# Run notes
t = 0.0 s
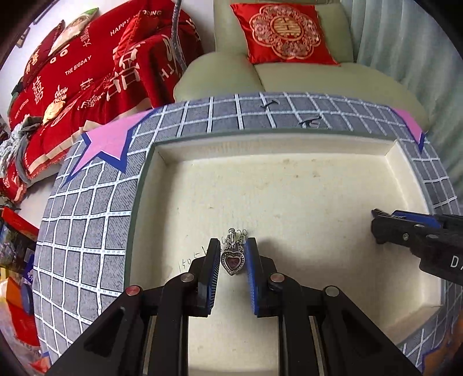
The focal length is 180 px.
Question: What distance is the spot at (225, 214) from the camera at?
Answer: 152 mm

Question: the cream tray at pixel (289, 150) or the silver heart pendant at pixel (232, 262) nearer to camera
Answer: the silver heart pendant

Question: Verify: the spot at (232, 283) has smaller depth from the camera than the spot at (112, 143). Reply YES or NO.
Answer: YES

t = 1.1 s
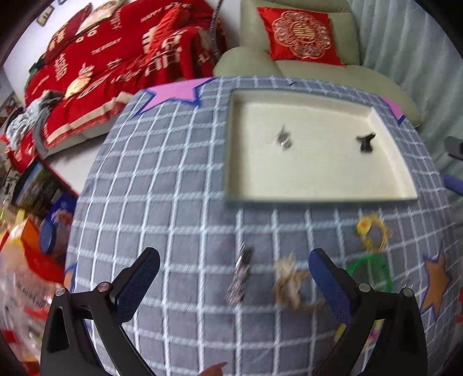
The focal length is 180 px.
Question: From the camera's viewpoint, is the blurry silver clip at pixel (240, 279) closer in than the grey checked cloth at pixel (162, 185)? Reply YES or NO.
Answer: YES

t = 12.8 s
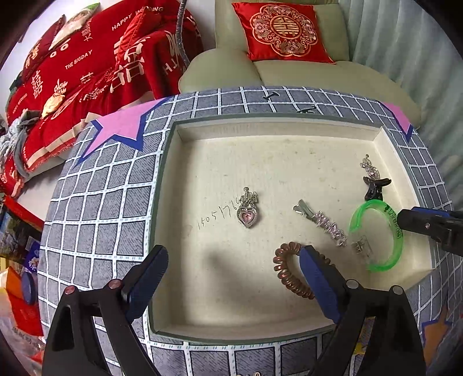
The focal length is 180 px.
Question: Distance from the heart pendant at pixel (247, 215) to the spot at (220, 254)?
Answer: 41 mm

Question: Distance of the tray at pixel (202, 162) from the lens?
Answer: 192 mm

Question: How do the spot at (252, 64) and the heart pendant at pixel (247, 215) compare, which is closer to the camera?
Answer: the heart pendant at pixel (247, 215)

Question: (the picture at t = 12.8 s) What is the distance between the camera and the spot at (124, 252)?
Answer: 152 mm

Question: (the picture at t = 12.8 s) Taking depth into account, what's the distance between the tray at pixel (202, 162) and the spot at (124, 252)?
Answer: 129 mm

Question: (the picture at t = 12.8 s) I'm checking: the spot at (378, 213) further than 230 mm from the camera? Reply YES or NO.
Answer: NO

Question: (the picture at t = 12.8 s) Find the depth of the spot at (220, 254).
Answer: 147 mm

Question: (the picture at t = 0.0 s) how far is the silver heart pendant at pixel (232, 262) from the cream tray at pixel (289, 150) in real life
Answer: 122 mm

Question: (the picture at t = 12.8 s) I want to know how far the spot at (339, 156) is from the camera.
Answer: 189 mm

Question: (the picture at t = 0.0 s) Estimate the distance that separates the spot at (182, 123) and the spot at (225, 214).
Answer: 149 mm

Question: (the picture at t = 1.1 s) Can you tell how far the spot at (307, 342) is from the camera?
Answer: 128 mm

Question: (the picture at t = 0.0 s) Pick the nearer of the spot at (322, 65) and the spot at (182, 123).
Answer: the spot at (182, 123)

